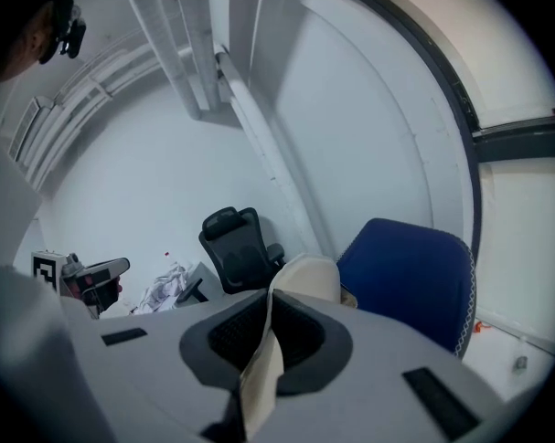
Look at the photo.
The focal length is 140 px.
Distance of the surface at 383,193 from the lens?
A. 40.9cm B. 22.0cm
A. 40.9cm
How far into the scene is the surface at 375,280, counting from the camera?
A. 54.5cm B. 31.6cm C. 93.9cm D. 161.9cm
B. 31.6cm
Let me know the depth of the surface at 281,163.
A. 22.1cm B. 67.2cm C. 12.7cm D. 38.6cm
B. 67.2cm
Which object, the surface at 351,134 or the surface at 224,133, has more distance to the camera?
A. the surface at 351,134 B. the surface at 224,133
B. the surface at 224,133
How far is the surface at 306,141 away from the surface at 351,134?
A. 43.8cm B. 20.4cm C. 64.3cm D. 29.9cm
D. 29.9cm
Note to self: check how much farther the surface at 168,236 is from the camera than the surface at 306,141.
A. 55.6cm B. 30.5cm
B. 30.5cm
